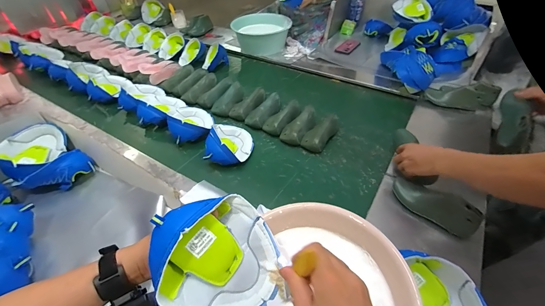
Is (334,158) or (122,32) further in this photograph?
(122,32)

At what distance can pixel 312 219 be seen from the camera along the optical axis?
520 millimetres

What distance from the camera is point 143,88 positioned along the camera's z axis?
43.76 inches

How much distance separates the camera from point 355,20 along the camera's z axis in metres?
1.562

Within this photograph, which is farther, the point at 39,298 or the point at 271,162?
the point at 271,162

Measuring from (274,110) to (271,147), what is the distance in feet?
0.609

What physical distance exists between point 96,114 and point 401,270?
1.181m

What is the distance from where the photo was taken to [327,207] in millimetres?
513

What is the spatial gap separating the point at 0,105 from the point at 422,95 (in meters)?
1.678

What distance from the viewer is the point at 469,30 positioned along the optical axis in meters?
1.192

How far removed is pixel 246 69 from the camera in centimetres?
132.7

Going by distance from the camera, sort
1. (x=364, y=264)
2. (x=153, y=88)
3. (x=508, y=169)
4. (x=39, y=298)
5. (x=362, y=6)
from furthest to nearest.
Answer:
1. (x=362, y=6)
2. (x=153, y=88)
3. (x=364, y=264)
4. (x=508, y=169)
5. (x=39, y=298)

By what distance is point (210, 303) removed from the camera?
0.329 m

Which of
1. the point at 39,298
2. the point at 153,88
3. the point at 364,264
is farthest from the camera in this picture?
the point at 153,88

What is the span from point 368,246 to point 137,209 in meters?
0.551

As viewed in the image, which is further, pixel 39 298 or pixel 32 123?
pixel 32 123

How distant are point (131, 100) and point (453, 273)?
3.568 feet

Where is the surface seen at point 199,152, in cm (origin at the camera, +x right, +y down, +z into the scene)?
(-23.8, -0.1, 85.8)

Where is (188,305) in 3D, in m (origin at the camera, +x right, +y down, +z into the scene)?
(-0.101, 0.183, 0.315)

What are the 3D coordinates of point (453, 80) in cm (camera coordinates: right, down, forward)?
(75.5, -30.4, 109.5)

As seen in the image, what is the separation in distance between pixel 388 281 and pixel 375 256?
44 mm

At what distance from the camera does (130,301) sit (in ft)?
1.147

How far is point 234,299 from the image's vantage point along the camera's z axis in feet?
1.133
